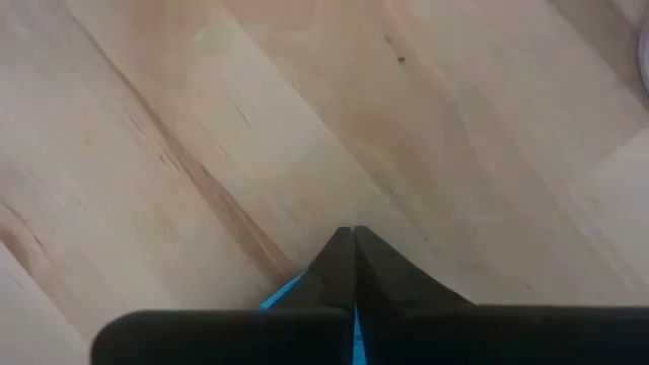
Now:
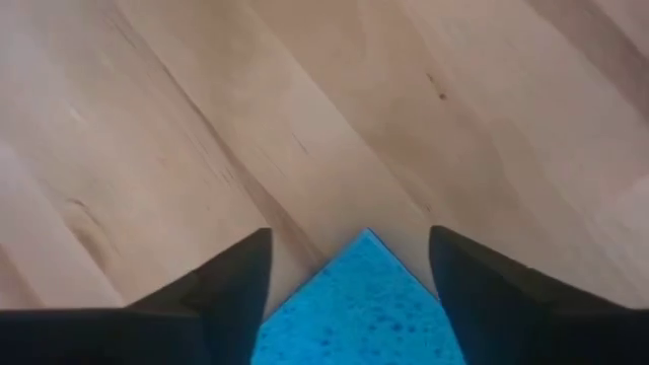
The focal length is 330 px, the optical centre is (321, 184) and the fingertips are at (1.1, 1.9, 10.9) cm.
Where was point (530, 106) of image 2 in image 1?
[499, 70]
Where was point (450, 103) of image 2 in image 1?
[412, 70]
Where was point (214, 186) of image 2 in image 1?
[150, 169]
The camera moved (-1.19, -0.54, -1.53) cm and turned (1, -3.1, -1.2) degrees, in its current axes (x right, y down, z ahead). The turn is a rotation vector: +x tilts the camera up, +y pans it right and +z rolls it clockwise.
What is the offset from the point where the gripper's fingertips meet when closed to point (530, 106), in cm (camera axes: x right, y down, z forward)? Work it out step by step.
Same point in image 1: (499, 70)
Lens distortion: small
Corrected for the turn = (499, 70) rotated by (-1, 3.1, 1.2) degrees = (524, 77)
Parallax in y = 77 - 106 = -29 px
Pixels from centre = 77 - 184 = -107 px
Depth = (focal length * move down - pixels from centre * move ahead) / parallax = (330 * (-0.54) - (-107) * (-1.53)) / (-29) = (-178.2 - 163.71) / (-29) = -341.91 / (-29) = 11.8 cm
Right of the camera = (x - centre x) * depth / focal length = (530 - 321) * 11.8 / 330 = 7.5 cm
Down from the camera = (y - centre y) * depth / focal length = (106 - 184) * 11.8 / 330 = -2.8 cm
Offset = (right, down, depth) - fingertips = (7.5, -2.8, 11.8) - (1.1, 1.9, 10.9) = (6.4, -4.7, 0.9) cm
Between the fingers? no
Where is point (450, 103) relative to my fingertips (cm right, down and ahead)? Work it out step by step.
Same point in image 1: (412, 70)
Lens distortion: small
Corrected for the turn = (412, 70) rotated by (-1, 3.1, 1.2) degrees = (433, 77)
Parallax in y = 77 - 103 = -26 px
Pixels from centre = 77 - 184 = -107 px
Depth = (focal length * move down - pixels from centre * move ahead) / parallax = (330 * (-0.54) - (-107) * (-1.53)) / (-26) = (-178.2 - 163.71) / (-26) = -341.91 / (-26) = 13.2 cm
Right of the camera = (x - centre x) * depth / focal length = (450 - 321) * 13.2 / 330 = 5.2 cm
Down from the camera = (y - centre y) * depth / focal length = (103 - 184) * 13.2 / 330 = -3.2 cm
Offset = (right, down, depth) - fingertips = (5.2, -3.2, 13.2) - (1.1, 1.9, 10.9) = (4.1, -5.1, 2.3) cm
Between the fingers? no
